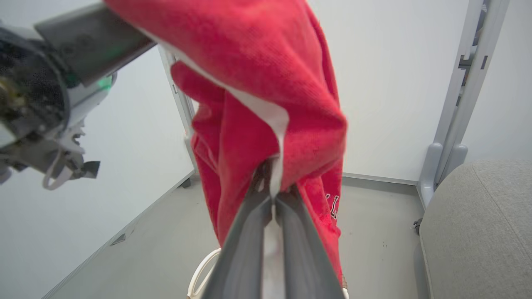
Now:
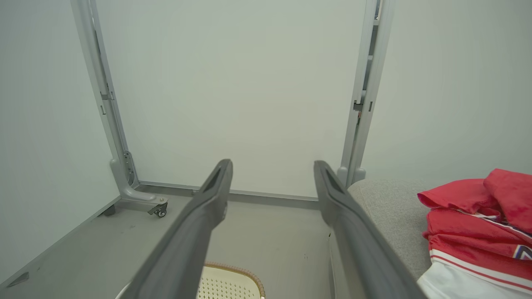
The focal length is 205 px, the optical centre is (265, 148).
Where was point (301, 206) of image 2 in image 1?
[376, 187]
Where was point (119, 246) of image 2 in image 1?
[196, 216]
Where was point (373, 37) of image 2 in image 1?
out of view
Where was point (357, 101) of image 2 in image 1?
[465, 56]
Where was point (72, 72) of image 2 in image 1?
[145, 53]
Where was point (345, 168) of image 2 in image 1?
[439, 145]
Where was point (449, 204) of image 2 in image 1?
out of view
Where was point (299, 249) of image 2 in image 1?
[376, 235]
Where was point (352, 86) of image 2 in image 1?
[460, 35]
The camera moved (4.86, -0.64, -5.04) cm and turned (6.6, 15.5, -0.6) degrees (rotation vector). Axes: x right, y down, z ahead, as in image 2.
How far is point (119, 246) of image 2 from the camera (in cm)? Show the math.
Match in image 1: (196, 216)
Lens distortion: small
Corrected for the turn = (196, 216) rotated by (-6.6, -15.5, 0.6) degrees = (119, 255)
Shift in y = 255 - 246 = 9 px, too small to triangulate
Depth by eye: about 69.9 cm
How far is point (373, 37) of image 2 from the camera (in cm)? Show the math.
Match in image 1: out of view, so can't triangulate
Depth by eye: about 62.9 cm
